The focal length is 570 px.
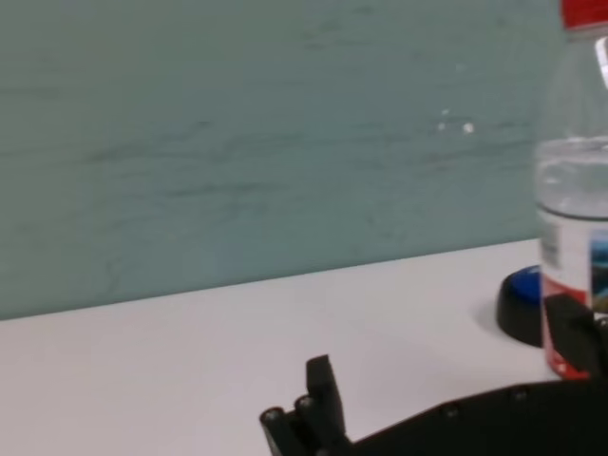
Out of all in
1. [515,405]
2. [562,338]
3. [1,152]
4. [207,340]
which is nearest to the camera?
[515,405]

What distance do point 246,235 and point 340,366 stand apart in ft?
0.672

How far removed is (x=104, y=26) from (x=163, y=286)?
245 millimetres

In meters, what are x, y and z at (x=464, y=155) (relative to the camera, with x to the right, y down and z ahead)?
(0.150, -0.082, 0.563)

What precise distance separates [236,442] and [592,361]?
225 mm

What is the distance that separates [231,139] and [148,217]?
0.110 meters

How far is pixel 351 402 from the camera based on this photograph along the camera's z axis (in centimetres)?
36.2

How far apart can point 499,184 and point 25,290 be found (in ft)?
1.570

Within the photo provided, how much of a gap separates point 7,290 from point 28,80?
7.98 inches

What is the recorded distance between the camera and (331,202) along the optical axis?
563 millimetres

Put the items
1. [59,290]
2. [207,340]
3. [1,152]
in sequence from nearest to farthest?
[207,340] < [1,152] < [59,290]

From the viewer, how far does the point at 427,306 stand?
47.6cm

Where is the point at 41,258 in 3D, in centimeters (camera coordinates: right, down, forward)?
(-25.9, 1.9, 55.2)

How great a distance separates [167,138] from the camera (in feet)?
1.733

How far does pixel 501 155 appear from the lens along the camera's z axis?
56.7cm

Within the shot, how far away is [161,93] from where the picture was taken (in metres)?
0.515

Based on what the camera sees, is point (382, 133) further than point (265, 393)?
Yes

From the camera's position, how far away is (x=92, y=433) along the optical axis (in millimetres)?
367

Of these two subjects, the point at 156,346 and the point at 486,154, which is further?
the point at 486,154

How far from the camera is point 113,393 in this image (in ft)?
1.340

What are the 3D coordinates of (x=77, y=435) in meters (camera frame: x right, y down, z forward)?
(-0.148, 0.125, 0.366)

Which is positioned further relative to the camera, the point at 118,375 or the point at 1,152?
the point at 1,152

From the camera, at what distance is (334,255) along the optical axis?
1.905 ft
